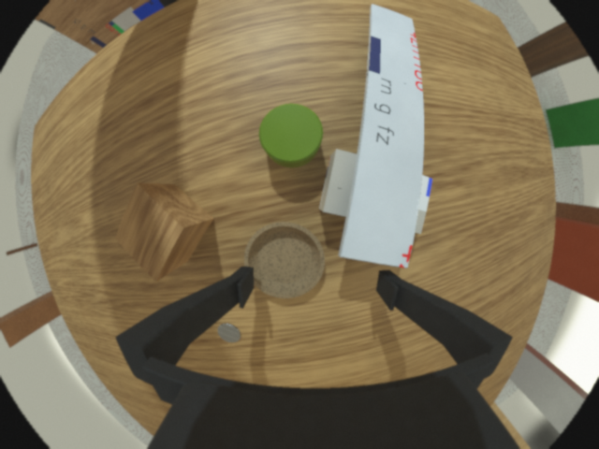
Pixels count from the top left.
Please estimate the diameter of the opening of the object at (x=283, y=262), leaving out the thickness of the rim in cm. 5.2cm.
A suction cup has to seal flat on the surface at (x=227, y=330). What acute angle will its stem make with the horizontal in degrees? 89 deg.
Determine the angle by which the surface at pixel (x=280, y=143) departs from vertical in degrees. 90 deg.
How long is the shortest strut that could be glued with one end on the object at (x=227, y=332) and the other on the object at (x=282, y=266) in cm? 5.4cm.
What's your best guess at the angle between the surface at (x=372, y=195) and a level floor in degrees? 8 deg.
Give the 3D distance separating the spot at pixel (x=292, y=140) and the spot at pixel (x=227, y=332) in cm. 16.9cm.
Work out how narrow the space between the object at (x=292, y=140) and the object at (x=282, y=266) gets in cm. 3.8cm.
